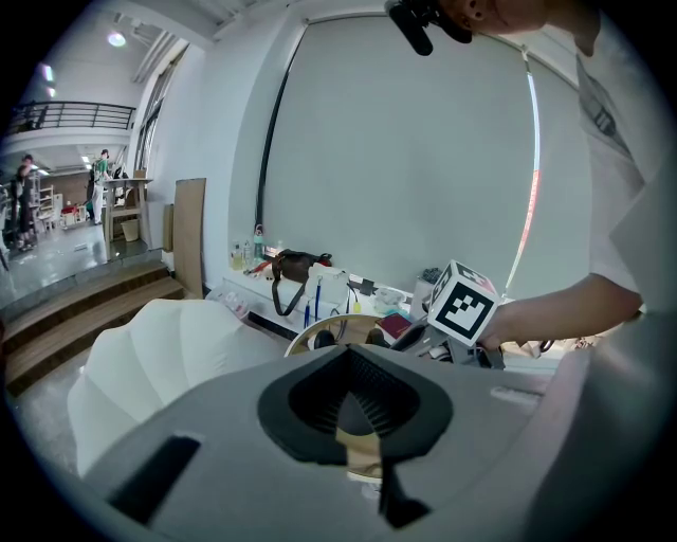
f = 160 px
(1) In this image, which is closer: the spot at pixel 220,282 or the spot at pixel 472,241?
Solution: the spot at pixel 472,241
(2) I'd like to know the distance between the spot at pixel 460,157 and the spot at pixel 378,312.
Solution: approx. 96.7 cm
(3) Determine whether the spot at pixel 293,304 is located at a distance greater than 100 cm from the camera. Answer yes or no.
Solution: no
(4) At what distance from the camera does the spot at pixel 376,183 appear?
Solution: approx. 81.5 cm
(5) Give me the depth of the spot at pixel 339,230.
Solution: approx. 95.2 cm
(6) what depth is the spot at pixel 460,157 at
Solution: approx. 63.2 cm
